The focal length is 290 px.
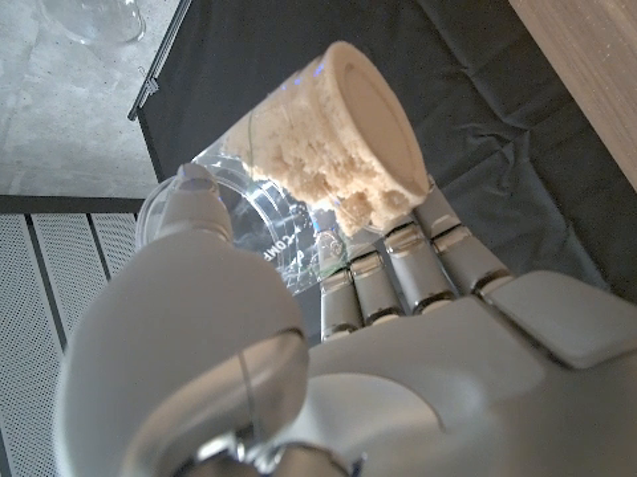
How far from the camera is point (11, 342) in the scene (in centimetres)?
101.4

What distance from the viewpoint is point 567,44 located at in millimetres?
298

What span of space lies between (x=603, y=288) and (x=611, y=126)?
0.573 feet

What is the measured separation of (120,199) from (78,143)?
0.429m

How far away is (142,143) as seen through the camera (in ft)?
4.216

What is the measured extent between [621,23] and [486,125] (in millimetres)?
199

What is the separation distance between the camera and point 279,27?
631 mm

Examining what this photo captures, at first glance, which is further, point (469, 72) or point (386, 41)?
point (386, 41)

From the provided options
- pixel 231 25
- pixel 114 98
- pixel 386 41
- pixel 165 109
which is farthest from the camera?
pixel 114 98

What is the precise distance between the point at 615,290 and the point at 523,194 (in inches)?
5.81

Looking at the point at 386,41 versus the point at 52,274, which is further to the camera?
the point at 52,274

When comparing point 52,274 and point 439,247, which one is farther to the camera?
point 52,274

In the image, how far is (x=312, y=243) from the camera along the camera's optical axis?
10.8cm

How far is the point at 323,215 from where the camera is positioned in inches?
4.03

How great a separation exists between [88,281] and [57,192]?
1.238 feet

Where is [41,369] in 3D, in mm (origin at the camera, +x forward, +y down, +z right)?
(1037, 406, -928)

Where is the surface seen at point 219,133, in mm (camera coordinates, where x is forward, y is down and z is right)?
(756, -241, -243)

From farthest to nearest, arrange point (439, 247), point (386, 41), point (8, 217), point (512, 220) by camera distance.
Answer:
point (8, 217)
point (386, 41)
point (512, 220)
point (439, 247)

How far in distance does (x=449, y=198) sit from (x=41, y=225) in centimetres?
152.8

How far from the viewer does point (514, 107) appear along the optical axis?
15.23 inches

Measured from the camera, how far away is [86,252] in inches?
52.01

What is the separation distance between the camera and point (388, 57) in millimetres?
488

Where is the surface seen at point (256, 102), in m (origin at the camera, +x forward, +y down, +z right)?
(0.675, -0.278, -0.135)
